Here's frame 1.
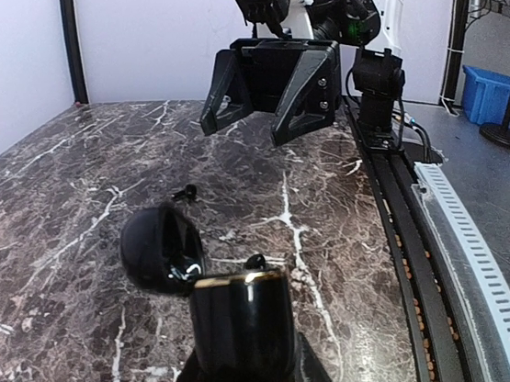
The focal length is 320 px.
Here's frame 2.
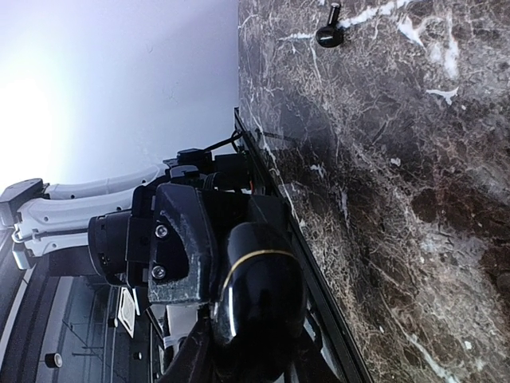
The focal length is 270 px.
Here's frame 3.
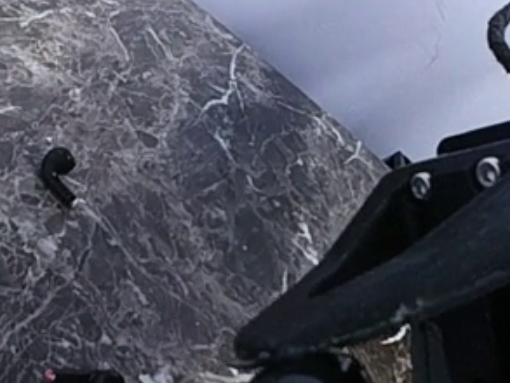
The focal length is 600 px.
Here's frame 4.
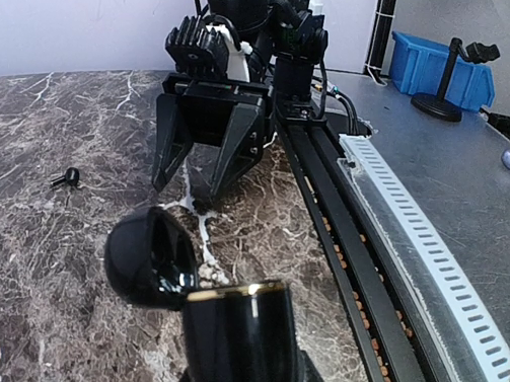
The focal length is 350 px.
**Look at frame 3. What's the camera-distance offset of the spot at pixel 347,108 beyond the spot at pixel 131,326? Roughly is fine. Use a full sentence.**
Taking the spot at pixel 131,326 as the reference, the spot at pixel 347,108 is farther away by 455 millimetres.

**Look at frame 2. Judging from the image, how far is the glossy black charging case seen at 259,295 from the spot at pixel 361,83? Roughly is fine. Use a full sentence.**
distance from the glossy black charging case seen at 259,295 to the spot at pixel 361,83 is roughly 134 millimetres

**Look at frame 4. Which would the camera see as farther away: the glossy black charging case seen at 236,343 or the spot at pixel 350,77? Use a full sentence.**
Between the glossy black charging case seen at 236,343 and the spot at pixel 350,77, the object deeper in the scene is the spot at pixel 350,77.

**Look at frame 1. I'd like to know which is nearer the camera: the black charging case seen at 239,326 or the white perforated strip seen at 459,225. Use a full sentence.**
The nearer to the camera, of the black charging case seen at 239,326 and the white perforated strip seen at 459,225, is the black charging case.

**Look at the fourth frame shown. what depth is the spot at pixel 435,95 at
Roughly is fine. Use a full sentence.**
The spot at pixel 435,95 lies at roughly 661 millimetres from the camera.

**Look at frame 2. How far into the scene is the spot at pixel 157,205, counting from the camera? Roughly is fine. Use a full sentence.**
Measured from the camera, the spot at pixel 157,205 is 133 millimetres away.

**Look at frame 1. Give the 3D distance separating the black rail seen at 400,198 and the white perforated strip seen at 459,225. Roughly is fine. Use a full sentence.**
The direct distance between the black rail seen at 400,198 and the white perforated strip seen at 459,225 works out to 87 millimetres.

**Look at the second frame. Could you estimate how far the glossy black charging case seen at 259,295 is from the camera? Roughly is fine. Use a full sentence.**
The camera sees the glossy black charging case seen at 259,295 at a depth of 68 millimetres.

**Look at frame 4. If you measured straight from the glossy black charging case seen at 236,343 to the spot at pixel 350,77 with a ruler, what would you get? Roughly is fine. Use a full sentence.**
A string stretched from the glossy black charging case seen at 236,343 to the spot at pixel 350,77 would measure 743 millimetres.

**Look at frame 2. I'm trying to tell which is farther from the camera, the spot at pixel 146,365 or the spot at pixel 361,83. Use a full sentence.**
Between the spot at pixel 146,365 and the spot at pixel 361,83, the object deeper in the scene is the spot at pixel 146,365.

